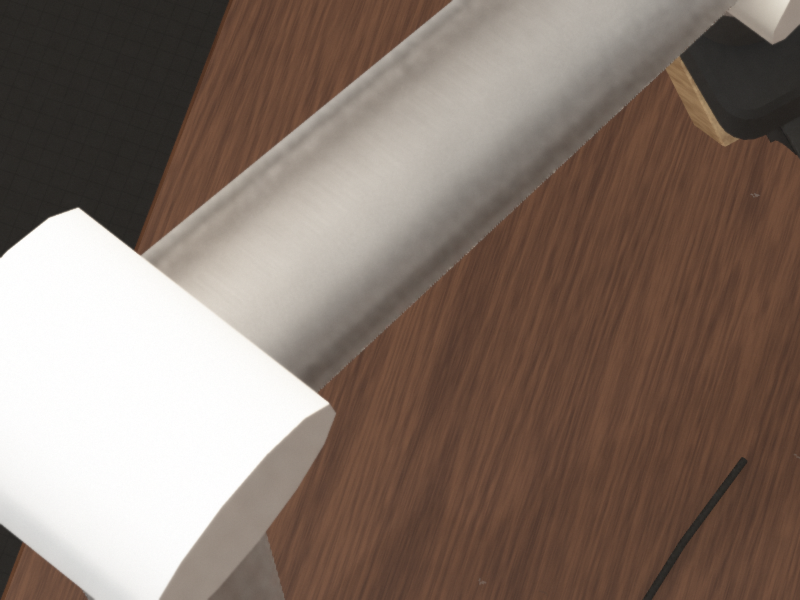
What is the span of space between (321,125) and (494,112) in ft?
0.182

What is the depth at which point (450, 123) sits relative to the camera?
978 millimetres

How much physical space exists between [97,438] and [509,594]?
75.3 cm

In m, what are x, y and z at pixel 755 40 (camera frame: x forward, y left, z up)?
(1.294, -0.135, 0.099)

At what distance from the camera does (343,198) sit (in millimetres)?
940

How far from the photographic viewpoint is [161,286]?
2.902 ft

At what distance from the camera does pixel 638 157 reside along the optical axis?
1.674 meters

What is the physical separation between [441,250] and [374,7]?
2.419ft

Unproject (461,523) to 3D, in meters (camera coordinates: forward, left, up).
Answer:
(1.601, -0.029, -0.105)

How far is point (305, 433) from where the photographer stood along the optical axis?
88.1cm

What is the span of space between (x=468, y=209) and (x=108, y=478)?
0.169 metres

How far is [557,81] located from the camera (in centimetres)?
101.6

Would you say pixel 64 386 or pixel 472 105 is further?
pixel 472 105

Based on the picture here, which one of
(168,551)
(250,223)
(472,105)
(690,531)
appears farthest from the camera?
(690,531)

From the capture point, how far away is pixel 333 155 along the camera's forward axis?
3.123 ft

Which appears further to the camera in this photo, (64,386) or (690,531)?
(690,531)

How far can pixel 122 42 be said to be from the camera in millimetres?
2688

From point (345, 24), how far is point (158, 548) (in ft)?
2.822

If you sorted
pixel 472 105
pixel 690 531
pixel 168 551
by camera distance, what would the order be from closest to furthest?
pixel 168 551, pixel 472 105, pixel 690 531

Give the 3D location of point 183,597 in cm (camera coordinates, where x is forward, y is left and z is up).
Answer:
(88.6, 5.6, -7.8)

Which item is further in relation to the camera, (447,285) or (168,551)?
(447,285)

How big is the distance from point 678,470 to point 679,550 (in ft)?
0.134

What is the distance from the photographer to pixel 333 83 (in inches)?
66.02
